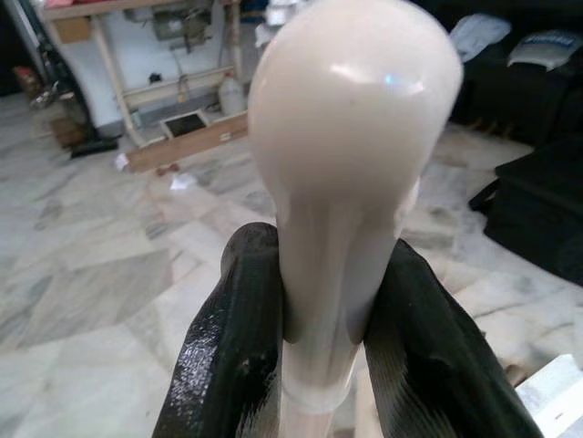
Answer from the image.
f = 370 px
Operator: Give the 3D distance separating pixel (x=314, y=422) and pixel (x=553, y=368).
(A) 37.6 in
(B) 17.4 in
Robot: (A)
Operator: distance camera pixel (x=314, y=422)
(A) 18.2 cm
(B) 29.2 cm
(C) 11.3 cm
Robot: (C)
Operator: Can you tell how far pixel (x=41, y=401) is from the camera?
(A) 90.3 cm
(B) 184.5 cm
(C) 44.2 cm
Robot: (A)
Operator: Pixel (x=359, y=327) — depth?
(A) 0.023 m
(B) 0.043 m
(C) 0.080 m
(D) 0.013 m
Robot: (C)
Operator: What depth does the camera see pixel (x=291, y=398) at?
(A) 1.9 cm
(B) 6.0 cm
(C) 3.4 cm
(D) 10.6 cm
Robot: (D)
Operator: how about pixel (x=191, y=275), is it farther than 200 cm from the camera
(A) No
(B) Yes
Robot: (A)
